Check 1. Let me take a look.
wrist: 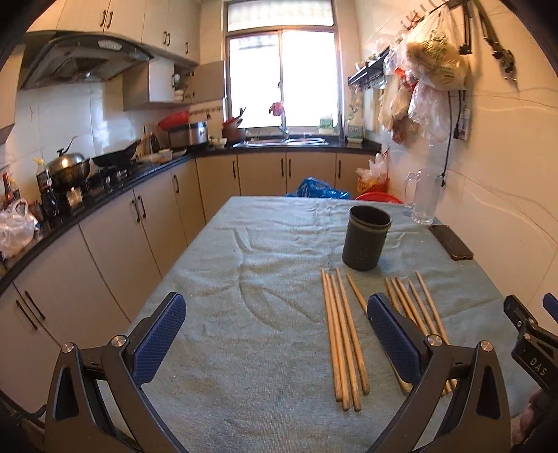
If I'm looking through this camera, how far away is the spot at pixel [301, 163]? Maybe 1.51 m.
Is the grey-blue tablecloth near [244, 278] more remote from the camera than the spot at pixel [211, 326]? yes
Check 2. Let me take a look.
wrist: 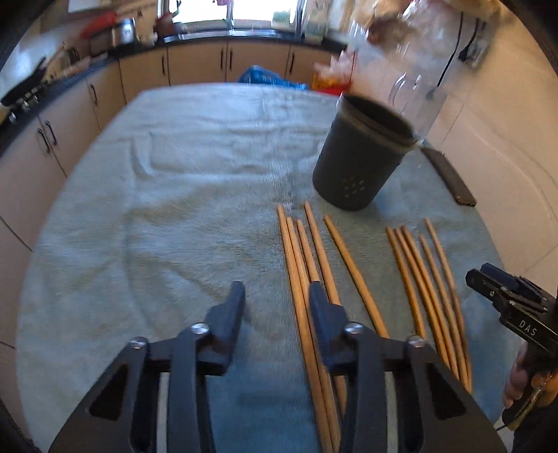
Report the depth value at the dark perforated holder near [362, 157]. Close to 0.16 m.
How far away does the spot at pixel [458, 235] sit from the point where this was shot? Depth: 0.24 m.
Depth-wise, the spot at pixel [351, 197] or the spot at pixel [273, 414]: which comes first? The spot at pixel [273, 414] sits closer.
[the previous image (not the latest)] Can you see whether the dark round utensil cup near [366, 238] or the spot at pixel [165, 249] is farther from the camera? My answer is the spot at pixel [165, 249].
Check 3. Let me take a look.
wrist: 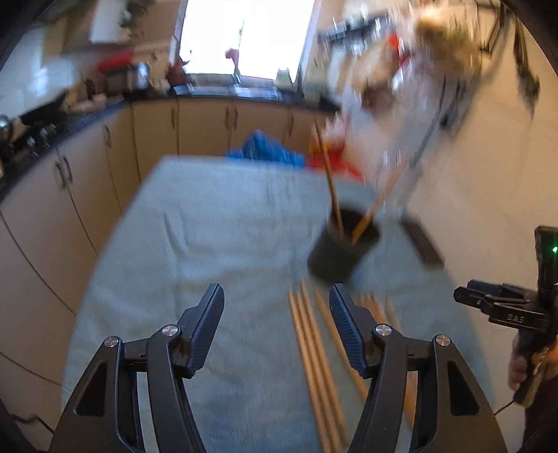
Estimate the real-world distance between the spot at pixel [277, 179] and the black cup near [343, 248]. About 0.32 m.
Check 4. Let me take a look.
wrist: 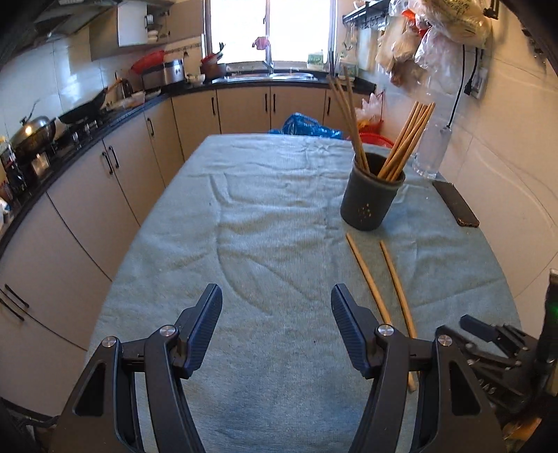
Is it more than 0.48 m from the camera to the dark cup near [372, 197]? no
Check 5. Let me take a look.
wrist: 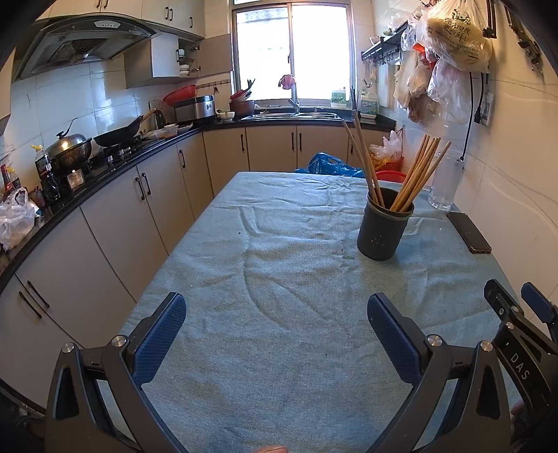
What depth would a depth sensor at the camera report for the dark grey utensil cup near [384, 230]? Around 0.30 m.
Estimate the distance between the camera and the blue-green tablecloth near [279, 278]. The blue-green tablecloth near [279, 278] sits about 0.32 m away.
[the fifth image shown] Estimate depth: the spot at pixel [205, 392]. 0.18 m from the camera.
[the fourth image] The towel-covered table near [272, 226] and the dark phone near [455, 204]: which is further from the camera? The dark phone is the more distant one.
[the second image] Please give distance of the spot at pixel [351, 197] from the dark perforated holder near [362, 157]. About 0.05 m, straight-line.
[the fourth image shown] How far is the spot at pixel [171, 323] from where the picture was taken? 0.21 m or so.
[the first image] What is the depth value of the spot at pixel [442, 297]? The camera is 0.29 m from the spot at pixel [442, 297].
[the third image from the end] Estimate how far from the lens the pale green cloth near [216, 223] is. That's 0.37 m.
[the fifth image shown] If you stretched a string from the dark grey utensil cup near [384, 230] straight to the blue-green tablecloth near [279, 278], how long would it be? Estimated: 0.18 m.
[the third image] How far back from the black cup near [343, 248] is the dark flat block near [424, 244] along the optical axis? 0.19 m more distance.
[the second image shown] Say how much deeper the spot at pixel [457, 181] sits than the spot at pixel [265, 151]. The spot at pixel [457, 181] sits 0.06 m further back.
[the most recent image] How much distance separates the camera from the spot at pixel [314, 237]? The spot at pixel [314, 237] sits about 0.40 m away.
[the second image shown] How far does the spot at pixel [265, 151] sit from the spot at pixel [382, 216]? They're about 0.16 m apart.
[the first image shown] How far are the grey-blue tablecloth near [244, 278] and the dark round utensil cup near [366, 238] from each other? Around 0.22 m.
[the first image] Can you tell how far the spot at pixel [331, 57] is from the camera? Looks like 1.55 m.
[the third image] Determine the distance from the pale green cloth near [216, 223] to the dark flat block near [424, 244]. That's roughly 0.48 m.
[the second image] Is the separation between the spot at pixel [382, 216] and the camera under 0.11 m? no
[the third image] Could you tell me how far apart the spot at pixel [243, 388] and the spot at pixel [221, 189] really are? It comes to 0.38 m.
